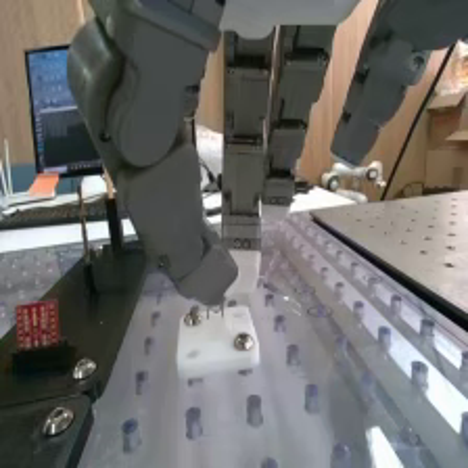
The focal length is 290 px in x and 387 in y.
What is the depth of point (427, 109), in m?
2.70
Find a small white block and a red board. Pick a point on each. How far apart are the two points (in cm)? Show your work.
Small white block: at (214, 358), depth ≈ 13.2 cm
Red board: at (38, 326), depth ≈ 14.0 cm
Gap across the image ≈ 8.8 cm
Depth gap = 14.0 - 13.2 = 0.8 cm
Distance = √(gap across the image² + depth gap²) = √(8.8² + 0.8²) = 8.8 cm
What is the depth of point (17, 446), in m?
0.10
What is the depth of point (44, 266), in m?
0.28
